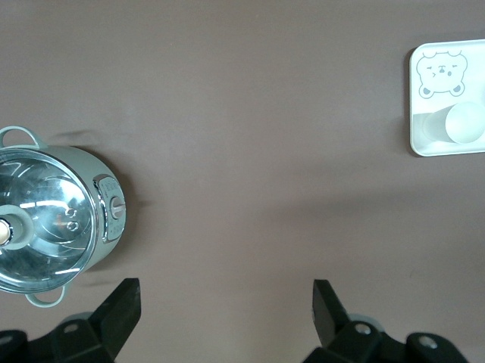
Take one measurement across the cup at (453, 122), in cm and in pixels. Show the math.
Physical size ≈ 6.4 cm
Edges: (453, 105), (453, 141)
Size in the image = 141 - 105 = 36 px
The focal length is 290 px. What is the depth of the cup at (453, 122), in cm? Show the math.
Depth = focal length * physical size / size in the image = 290 * 6.4 / 36 = 51.6 cm
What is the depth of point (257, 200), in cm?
61.3
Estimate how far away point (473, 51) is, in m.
0.583
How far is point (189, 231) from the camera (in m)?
0.619
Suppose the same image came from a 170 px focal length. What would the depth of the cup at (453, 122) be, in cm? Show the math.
Depth = focal length * physical size / size in the image = 170 * 6.4 / 36 = 30.2 cm
